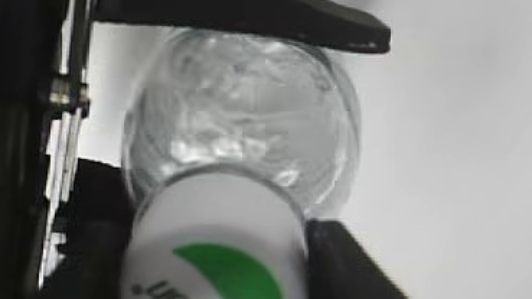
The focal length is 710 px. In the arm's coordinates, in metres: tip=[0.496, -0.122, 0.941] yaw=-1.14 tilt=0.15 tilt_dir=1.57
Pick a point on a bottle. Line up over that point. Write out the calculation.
Bottle: pixel (242, 136)
Where the gripper would land: (215, 279)
Offset right in the picture ≈ 0.001 m
Offset up in the picture ≈ 0.009 m
Picture right, in the arm's axes = (cos(yaw), sin(yaw)) = (cos(-1.14), sin(-1.14)) = (0.418, -0.909)
Picture up, in the arm's axes = (-sin(yaw), cos(yaw)) = (0.909, 0.418)
Move = offset right × picture right + offset up × picture up = 0.001 × (0.418, -0.909) + 0.009 × (0.909, 0.418) = (0.009, 0.003) m
Target = tip + move = (0.496, -0.122) + (0.009, 0.003) = (0.505, -0.119) m
Length of the move = √(0.009² + 0.003²) = 0.009 m
Lined up before the move (within 0.02 m)? 0.009 < 0.02, so yes
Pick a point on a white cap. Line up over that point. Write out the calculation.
White cap: pixel (214, 266)
Where the gripper would land: (215, 279)
Offset right in the picture ≈ 0.001 m
Offset up in the picture ≈ 0.010 m
Picture right, in the arm's axes = (cos(yaw), sin(yaw)) = (cos(-1.14), sin(-1.14)) = (0.418, -0.909)
Picture up, in the arm's axes = (-sin(yaw), cos(yaw)) = (0.909, 0.418)
Move = offset right × picture right + offset up × picture up = 0.001 × (0.418, -0.909) + 0.010 × (0.909, 0.418) = (0.010, 0.003) m
Target = tip + move = (0.496, -0.122) + (0.010, 0.003) = (0.506, -0.119) m
Length of the move = √(0.010² + 0.003²) = 0.010 m
Lined up before the move (within 0.02 m)? 0.010 < 0.02, so yes
